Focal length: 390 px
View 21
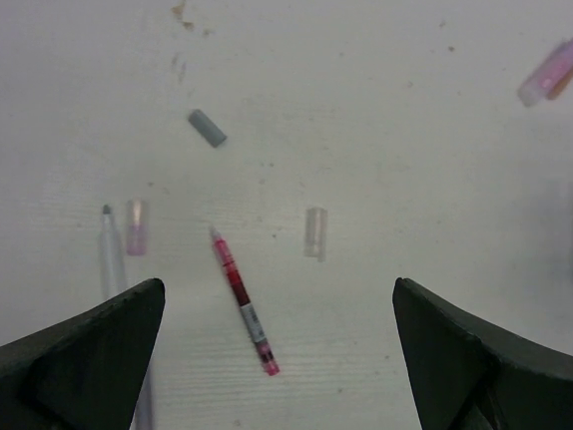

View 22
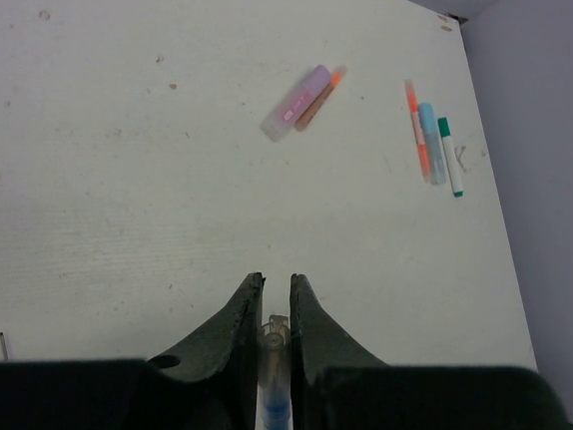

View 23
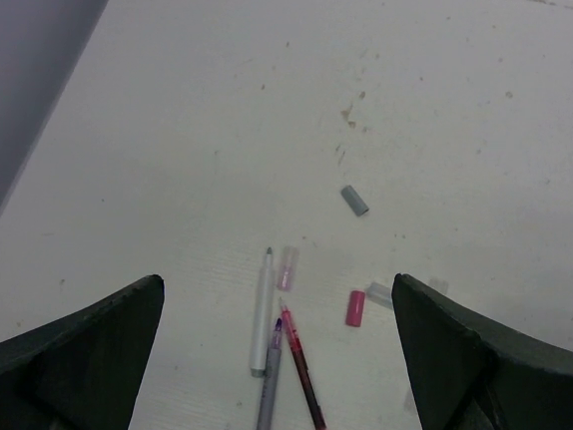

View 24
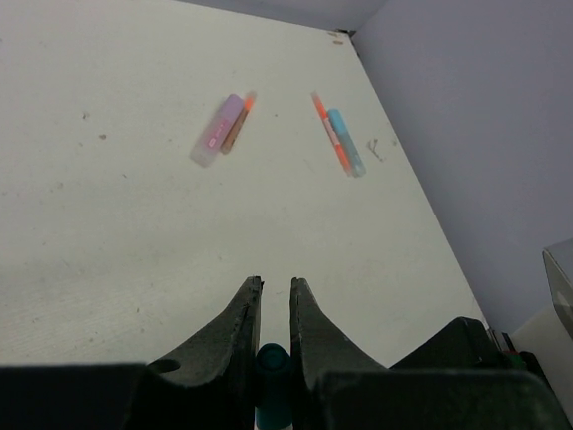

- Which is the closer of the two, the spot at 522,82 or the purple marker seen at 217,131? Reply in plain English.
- The purple marker seen at 217,131 is closer.
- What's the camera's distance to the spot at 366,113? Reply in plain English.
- 71.1cm from the camera.
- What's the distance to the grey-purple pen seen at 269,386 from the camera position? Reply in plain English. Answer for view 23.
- Somewhere near 31.7cm.
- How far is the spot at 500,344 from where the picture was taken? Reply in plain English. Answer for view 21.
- It's roughly 8.1cm from the lens.
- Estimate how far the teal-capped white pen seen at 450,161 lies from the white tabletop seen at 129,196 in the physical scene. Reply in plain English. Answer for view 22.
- That's roughly 45.3cm.
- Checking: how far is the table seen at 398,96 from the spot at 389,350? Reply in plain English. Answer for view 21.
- Around 23.4cm.
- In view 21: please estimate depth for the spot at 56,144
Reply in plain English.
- Roughly 27.6cm.
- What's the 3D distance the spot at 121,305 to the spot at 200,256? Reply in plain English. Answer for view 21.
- I get 18.4cm.
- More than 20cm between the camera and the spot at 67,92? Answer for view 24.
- Yep.
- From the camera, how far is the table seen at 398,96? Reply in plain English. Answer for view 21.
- 36.5cm, roughly.
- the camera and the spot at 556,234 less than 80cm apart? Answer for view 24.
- Yep.
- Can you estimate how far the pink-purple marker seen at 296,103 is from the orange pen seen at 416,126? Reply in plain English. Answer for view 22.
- About 21.1cm, straight-line.
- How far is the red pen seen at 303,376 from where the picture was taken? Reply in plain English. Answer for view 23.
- 32.0cm.
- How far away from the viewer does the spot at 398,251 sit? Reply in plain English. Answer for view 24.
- Roughly 61.0cm.
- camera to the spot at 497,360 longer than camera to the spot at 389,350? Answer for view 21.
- Nope.
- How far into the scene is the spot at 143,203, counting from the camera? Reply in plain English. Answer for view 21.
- About 28.8cm from the camera.
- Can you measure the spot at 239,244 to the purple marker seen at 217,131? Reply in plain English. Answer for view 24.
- About 14.2cm apart.
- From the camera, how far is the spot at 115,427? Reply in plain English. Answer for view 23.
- Roughly 11.0cm from the viewpoint.
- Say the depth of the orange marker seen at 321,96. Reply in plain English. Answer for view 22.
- Around 45.1cm.
